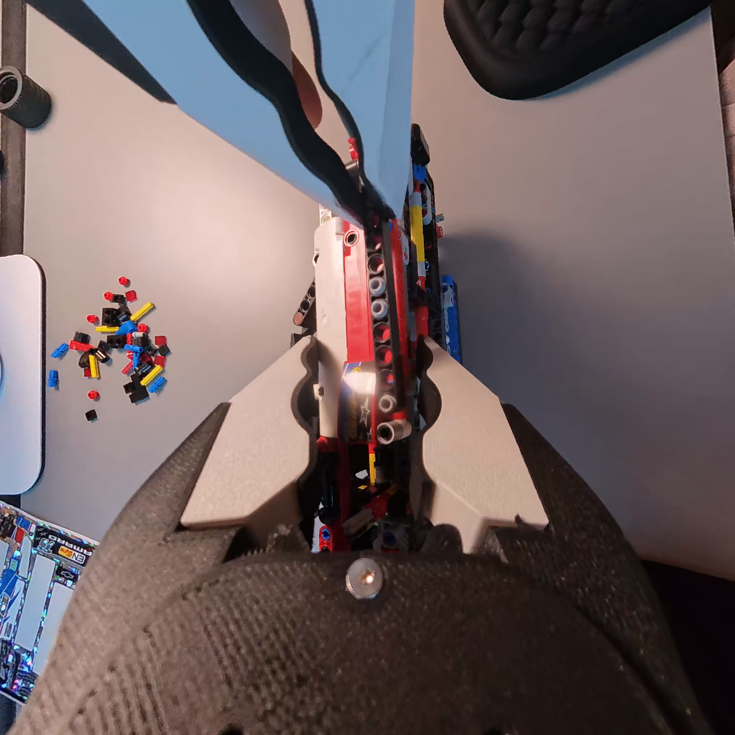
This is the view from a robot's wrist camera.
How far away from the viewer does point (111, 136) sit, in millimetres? 289
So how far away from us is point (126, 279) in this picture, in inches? 10.9
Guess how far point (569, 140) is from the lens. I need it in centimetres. 21.9
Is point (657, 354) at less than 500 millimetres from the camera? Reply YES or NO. YES
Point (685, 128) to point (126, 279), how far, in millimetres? 442
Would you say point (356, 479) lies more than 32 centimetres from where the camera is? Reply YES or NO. NO
